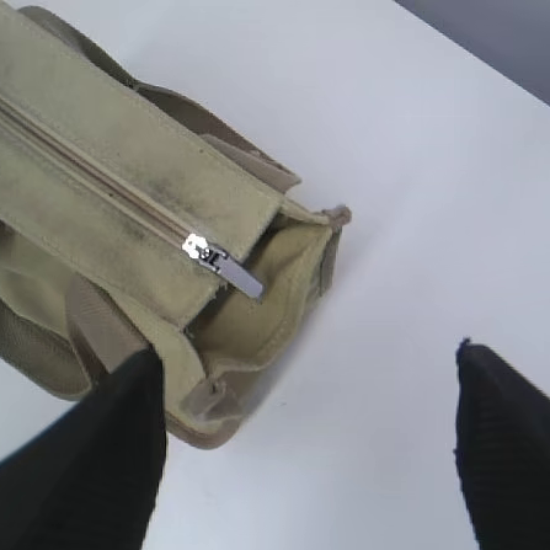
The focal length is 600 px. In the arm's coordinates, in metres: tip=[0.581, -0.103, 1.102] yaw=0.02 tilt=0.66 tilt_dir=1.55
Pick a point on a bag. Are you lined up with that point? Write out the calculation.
Bag: pixel (59, 185)
Spot straight below the gripper: (292, 410)
Gap right in the image ≈ -0.108 m
Gap up in the image ≈ 0.100 m
Image right, in the arm's axes = (cos(yaw), sin(yaw)) = (cos(0.02), sin(0.02)) = (1.000, 0.020)
Image up, in the arm's axes = (-sin(yaw), cos(yaw)) = (-0.020, 1.000)
Move = gap right × image right + gap up × image up = -0.108 × (1.000, 0.020) + 0.100 × (-0.020, 1.000) = (-0.110, 0.098) m
Target = tip + move = (0.581, -0.103) + (-0.110, 0.098) = (0.471, -0.005) m
Length of the move = √((-0.110)² + 0.098²) = 0.147 m
Lined up (within 0.02 m)? 0.147 ≥ 0.02, so no
